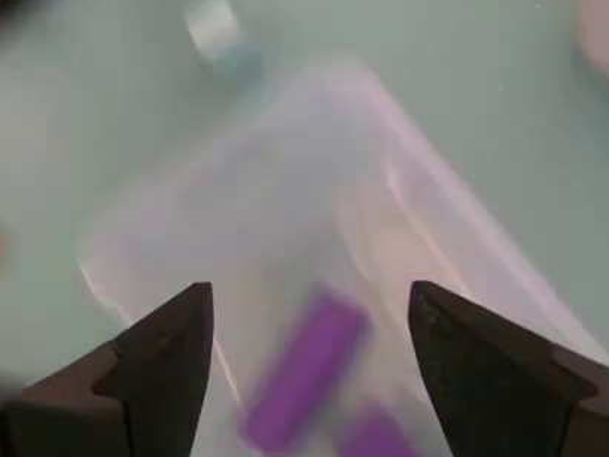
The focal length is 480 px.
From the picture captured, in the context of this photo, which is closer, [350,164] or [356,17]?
[350,164]

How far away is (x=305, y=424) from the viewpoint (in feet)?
0.692

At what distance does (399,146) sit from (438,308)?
0.561 ft

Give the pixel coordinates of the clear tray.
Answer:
(230, 203)

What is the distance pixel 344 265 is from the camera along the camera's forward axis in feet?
0.781

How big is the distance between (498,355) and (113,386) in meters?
0.055

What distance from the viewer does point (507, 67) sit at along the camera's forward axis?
9.74 inches

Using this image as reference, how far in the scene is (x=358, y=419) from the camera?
19.5 centimetres

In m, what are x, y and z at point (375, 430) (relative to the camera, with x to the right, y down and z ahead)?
(0.027, 0.078, 0.191)

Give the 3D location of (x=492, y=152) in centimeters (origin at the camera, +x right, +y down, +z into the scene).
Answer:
(8.8, -3.6, 23.4)

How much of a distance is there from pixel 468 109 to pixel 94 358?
0.738 feet

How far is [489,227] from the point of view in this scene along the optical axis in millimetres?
222

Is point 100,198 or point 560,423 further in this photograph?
point 100,198

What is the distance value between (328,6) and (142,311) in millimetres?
220

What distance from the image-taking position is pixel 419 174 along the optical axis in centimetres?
24.3

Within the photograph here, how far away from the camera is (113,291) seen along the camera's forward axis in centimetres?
19.5

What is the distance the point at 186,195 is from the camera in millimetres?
207

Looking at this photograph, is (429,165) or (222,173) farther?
(429,165)
